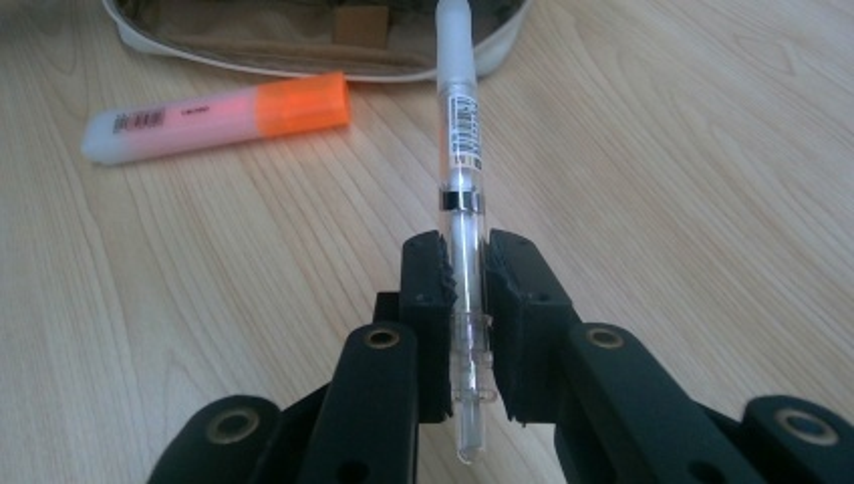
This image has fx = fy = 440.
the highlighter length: 11.9 centimeters
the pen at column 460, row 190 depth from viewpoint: 9.3 centimeters
